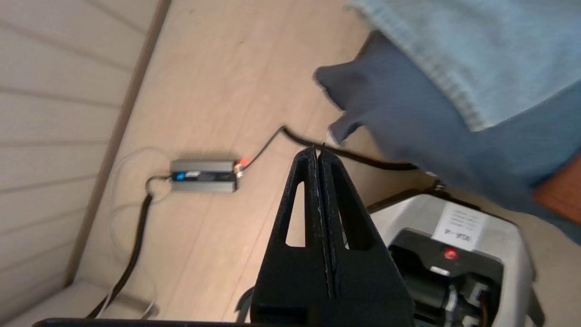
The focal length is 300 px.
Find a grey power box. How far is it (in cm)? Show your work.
Position in the image: (198, 176)
Edges: (171, 175), (236, 176)
Size in pixels = sqrt((236 - 171)**2 + (176 - 175)**2) = 65 px
Actual size ~ 23.7 cm
Distance from the camera = focal length * actual size / size in pixels = 300 * 23.7 / 65 = 109.4 cm
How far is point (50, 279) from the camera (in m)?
1.101
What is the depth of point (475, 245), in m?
0.760
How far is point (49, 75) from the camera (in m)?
0.827
